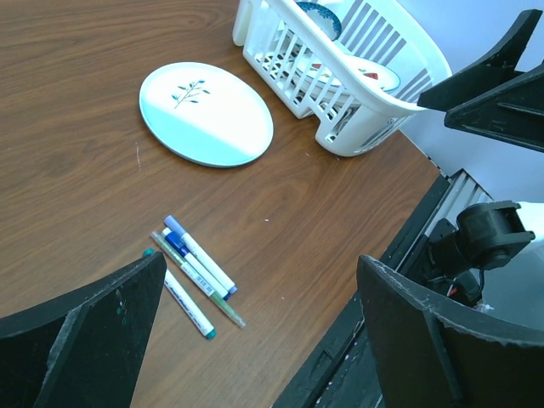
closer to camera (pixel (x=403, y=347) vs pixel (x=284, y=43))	pixel (x=403, y=347)
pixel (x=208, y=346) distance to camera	36.0 cm
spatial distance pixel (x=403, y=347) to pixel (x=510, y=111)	22.9 cm
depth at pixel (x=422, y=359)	8.3 cm
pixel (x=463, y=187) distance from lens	72.8 cm
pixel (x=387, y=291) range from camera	10.8 cm
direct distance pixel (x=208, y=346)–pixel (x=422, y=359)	32.0 cm
